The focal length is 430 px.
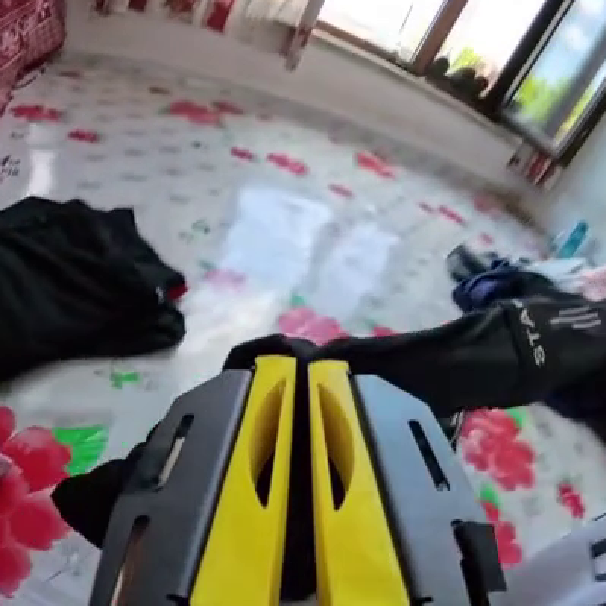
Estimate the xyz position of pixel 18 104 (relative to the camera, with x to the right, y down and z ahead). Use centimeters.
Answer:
(-76.0, -55.8, 95.3)

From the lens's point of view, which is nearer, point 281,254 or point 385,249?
point 281,254

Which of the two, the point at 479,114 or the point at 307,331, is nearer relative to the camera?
the point at 307,331

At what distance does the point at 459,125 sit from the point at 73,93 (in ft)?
5.942

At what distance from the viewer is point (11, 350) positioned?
1.334 ft

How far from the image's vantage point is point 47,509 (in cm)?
33.3

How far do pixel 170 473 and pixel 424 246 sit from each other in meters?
1.261

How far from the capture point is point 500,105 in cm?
225.7

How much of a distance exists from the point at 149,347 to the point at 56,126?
761mm

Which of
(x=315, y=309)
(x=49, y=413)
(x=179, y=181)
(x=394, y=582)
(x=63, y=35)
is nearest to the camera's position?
(x=394, y=582)

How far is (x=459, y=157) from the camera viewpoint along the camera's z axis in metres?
2.228

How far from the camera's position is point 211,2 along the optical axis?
1.374 metres

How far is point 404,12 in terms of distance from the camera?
72.23 inches

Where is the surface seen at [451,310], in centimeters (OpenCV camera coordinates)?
(36.6, 1.3, 101.8)

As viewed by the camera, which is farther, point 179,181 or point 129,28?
point 129,28

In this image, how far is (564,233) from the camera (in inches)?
88.00

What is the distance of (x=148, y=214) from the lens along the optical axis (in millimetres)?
786

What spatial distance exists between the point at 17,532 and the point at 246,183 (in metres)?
0.932

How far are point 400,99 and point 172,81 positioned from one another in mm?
1047

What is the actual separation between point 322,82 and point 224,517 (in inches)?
77.86

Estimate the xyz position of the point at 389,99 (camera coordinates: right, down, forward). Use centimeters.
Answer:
(40.2, -97.5, 190.7)

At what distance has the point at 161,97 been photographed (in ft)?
4.339

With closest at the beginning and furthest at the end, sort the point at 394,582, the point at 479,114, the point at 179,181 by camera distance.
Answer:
the point at 394,582 → the point at 179,181 → the point at 479,114
